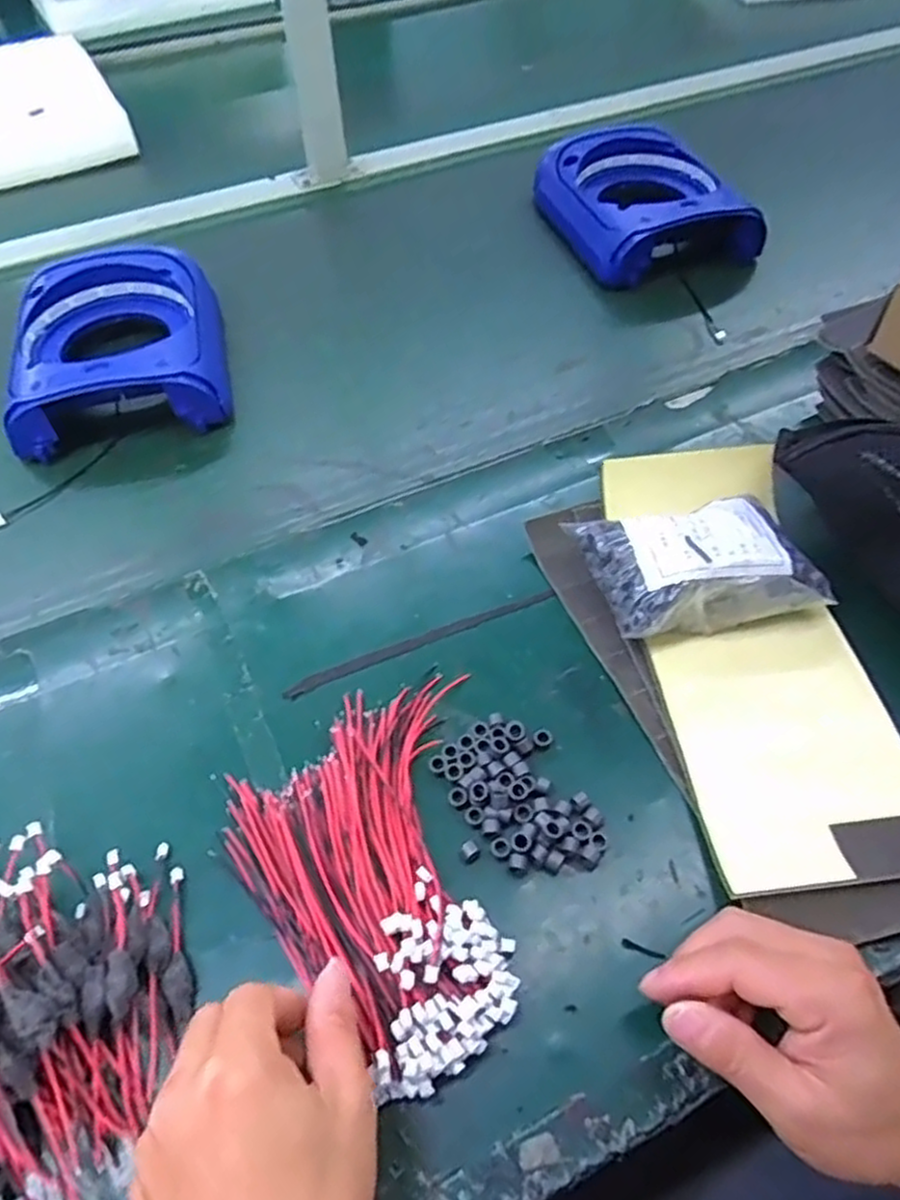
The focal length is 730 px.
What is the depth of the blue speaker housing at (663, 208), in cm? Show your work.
Edges: (539, 214), (762, 214)
True size ≈ 23.6 cm
Apparent size = 762 − 539 = 223 px
Depth = focal length × true size ÷ apparent size = 730 × 23.6 ÷ 223 = 77.3 cm
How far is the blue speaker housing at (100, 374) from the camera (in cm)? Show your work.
Edges: (11, 354), (227, 354)
True size ≈ 19.1 cm
Apparent size = 227 − 11 = 216 px
Depth = focal length × true size ÷ apparent size = 730 × 19.1 ÷ 216 = 64.6 cm
